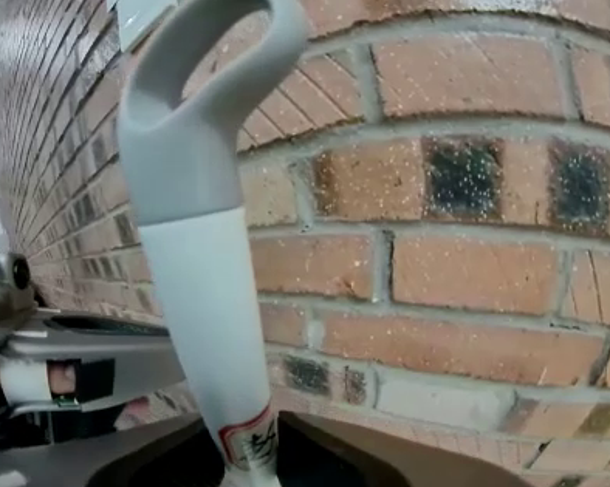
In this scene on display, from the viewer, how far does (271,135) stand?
0.169 m

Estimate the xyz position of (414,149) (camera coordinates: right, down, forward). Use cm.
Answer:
(6.5, -5.8, 13.9)

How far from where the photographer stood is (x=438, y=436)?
0.171 metres

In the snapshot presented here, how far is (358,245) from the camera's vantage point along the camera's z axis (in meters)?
0.167

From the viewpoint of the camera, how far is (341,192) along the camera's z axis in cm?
16.3

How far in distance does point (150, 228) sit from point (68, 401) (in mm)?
95

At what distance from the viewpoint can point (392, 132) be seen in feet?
0.464

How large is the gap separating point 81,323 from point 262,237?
150 millimetres

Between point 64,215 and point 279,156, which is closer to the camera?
point 279,156

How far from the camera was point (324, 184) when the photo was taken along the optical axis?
0.166m

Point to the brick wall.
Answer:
[511, 265]

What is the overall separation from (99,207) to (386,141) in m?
0.399

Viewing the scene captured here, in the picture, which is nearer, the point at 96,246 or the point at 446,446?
the point at 446,446

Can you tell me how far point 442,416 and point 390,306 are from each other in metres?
0.124

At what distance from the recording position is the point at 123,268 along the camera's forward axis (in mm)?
314

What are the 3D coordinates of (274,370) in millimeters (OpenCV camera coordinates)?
(-30, 140, 232)

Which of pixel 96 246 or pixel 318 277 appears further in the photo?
pixel 96 246

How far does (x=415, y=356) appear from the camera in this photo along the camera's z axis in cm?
16.7
